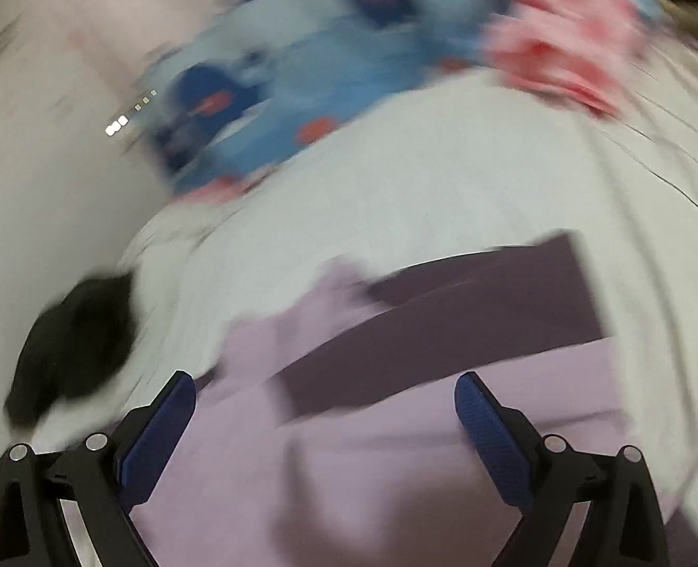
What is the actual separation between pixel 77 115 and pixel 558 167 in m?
1.48

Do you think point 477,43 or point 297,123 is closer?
point 477,43

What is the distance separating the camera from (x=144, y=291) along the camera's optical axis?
26.88 inches

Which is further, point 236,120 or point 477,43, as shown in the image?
point 236,120

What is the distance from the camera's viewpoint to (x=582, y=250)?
0.21 meters

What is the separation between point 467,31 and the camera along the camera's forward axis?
1.660ft

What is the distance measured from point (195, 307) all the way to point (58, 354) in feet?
1.05

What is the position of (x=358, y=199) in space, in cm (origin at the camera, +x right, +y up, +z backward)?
(1.6, 13.0, -48.0)

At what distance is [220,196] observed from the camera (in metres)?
0.83

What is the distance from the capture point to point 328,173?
0.58m

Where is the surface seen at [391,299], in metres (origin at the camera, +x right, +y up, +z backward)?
(0.038, -0.014, -0.280)

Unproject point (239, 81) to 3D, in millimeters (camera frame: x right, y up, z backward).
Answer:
(-278, 538, -684)

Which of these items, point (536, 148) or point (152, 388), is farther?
point (152, 388)

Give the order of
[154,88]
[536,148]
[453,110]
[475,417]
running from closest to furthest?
[475,417] → [536,148] → [453,110] → [154,88]

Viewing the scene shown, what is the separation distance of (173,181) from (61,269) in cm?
50.1

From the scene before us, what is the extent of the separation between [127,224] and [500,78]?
4.221ft

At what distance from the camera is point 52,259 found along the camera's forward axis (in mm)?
714

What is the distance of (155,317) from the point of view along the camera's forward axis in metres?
0.66

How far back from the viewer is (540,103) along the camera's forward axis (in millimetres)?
356

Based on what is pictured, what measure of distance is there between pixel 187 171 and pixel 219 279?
520 millimetres

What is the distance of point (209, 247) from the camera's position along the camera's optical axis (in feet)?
2.34

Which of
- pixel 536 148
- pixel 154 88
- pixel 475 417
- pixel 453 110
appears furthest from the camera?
pixel 154 88

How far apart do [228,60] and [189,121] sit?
205 mm
